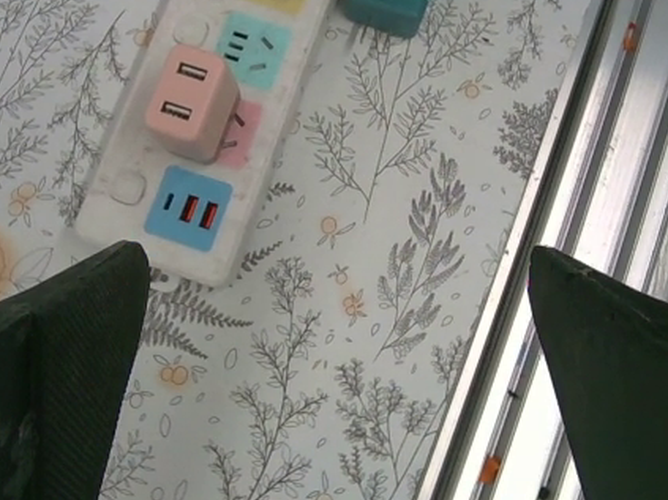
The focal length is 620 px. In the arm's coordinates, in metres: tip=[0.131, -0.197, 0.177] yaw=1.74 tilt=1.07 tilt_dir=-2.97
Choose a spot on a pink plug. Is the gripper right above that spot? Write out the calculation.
Pink plug: at (188, 97)
Where the gripper would land: (337, 282)
Gap right in the picture ≈ -0.062 m
Gap up in the picture ≈ 0.072 m
Picture right, in the arm's axes = (cos(yaw), sin(yaw)) = (cos(1.74), sin(1.74)) = (-0.168, 0.986)
Picture up, in the arm's axes = (-sin(yaw), cos(yaw)) = (-0.986, -0.168)
Move = gap right × picture right + gap up × picture up = -0.062 × (-0.168, 0.986) + 0.072 × (-0.986, -0.168) = (-0.061, -0.073) m
Goal = tip + move = (0.131, -0.197) + (-0.061, -0.073) = (0.070, -0.270) m
Length of the move = √((-0.061)² + (-0.073)²) = 0.095 m
Lined up (within 0.02 m)? 0.095 ≥ 0.02, so no
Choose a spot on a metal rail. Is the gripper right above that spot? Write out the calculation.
Metal rail: at (652, 115)
Where the gripper would land: (337, 282)
Gap right in the picture ≈ 0.173 m
Gap up in the picture ≈ 0.091 m
Picture right, in the arm's axes = (cos(yaw), sin(yaw)) = (cos(1.74), sin(1.74)) = (-0.168, 0.986)
Picture up, in the arm's axes = (-sin(yaw), cos(yaw)) = (-0.986, -0.168)
Move = gap right × picture right + gap up × picture up = 0.173 × (-0.168, 0.986) + 0.091 × (-0.986, -0.168) = (-0.119, 0.155) m
Goal = tip + move = (0.131, -0.197) + (-0.119, 0.155) = (0.012, -0.042) m
Length of the move = √((-0.119)² + 0.155²) = 0.195 m
Lined up (within 0.02 m)? 0.195 ≥ 0.02, so no
